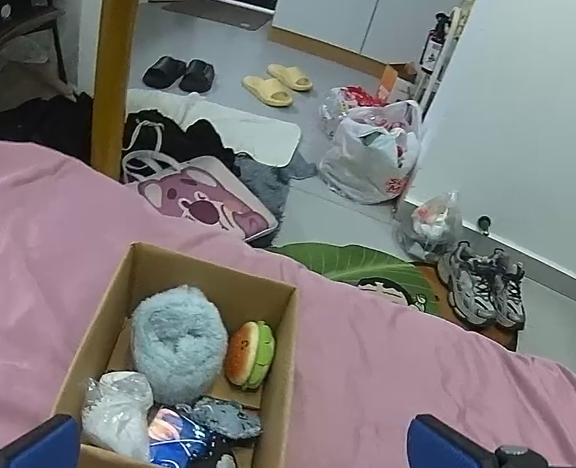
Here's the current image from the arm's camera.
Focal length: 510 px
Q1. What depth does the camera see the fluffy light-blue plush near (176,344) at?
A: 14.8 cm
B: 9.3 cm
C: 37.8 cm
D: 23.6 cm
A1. C: 37.8 cm

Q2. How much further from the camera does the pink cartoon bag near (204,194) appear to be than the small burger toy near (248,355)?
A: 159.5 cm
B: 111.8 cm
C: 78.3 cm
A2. C: 78.3 cm

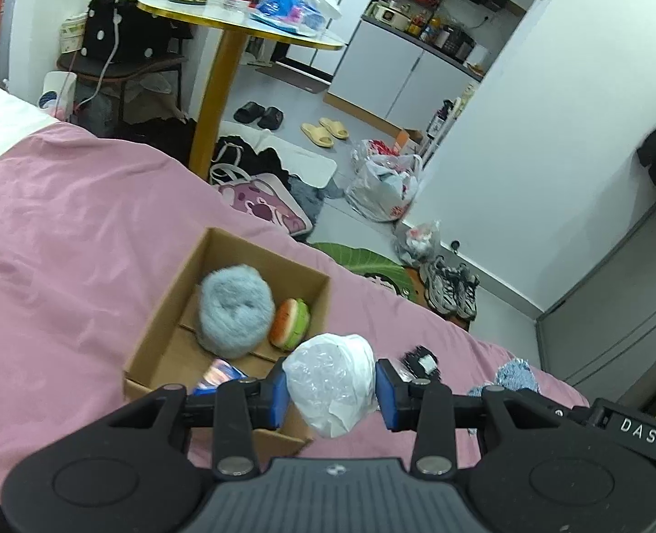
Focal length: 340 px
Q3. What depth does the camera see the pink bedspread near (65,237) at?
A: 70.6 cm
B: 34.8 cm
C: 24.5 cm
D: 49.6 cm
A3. B: 34.8 cm

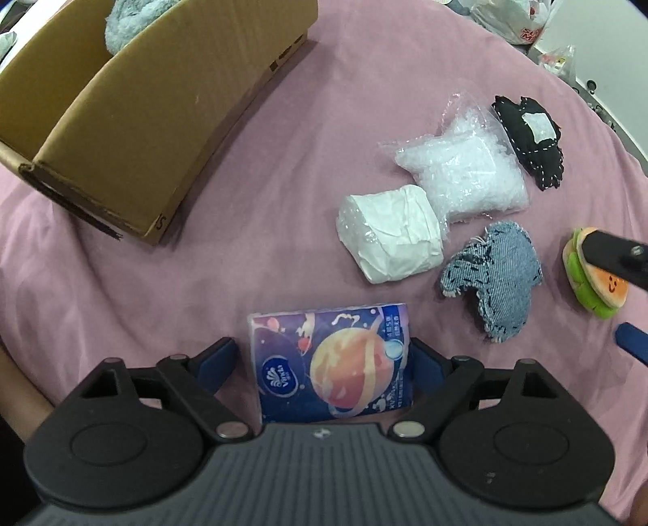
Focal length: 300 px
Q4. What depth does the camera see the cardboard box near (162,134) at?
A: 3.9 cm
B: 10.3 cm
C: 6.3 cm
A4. B: 10.3 cm

